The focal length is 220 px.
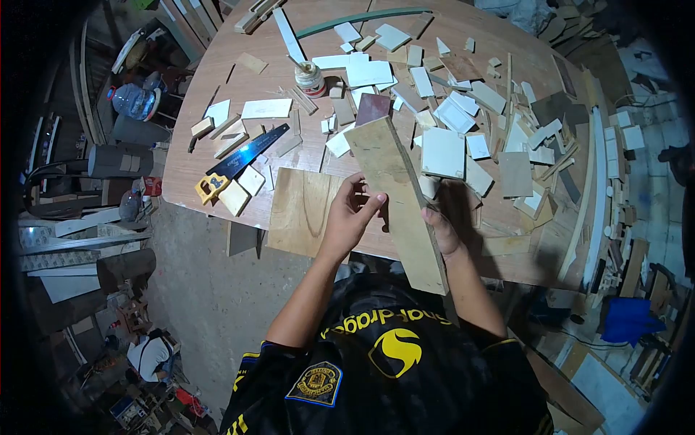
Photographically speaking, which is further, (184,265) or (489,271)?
(184,265)

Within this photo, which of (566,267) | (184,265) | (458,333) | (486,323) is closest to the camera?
(458,333)

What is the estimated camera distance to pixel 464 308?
0.37 meters

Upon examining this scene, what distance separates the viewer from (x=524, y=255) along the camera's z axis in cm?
64.8

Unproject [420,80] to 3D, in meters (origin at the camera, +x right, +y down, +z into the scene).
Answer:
(0.199, -0.478, 0.605)

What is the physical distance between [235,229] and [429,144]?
1.13m

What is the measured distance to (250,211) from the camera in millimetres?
696

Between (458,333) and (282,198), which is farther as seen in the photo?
(282,198)

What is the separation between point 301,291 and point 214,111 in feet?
2.71

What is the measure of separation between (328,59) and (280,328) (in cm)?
80.6

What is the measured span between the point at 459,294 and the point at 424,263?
0.09m

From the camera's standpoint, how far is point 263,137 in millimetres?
669

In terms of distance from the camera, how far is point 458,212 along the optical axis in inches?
25.46

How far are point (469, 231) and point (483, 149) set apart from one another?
0.885 ft

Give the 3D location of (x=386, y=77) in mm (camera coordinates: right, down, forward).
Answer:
(86, -480, 610)

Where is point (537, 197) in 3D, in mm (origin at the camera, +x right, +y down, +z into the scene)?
(595, -91, 568)

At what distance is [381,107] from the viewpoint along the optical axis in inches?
24.31

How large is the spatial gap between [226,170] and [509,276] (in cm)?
109.9

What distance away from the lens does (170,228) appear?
1.58 m

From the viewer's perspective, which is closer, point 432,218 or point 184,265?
point 432,218

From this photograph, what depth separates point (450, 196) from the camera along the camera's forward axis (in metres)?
0.64

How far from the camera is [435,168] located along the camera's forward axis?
23.43 inches

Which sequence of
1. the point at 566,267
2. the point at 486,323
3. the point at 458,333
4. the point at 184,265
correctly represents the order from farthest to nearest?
the point at 184,265 > the point at 566,267 > the point at 486,323 > the point at 458,333
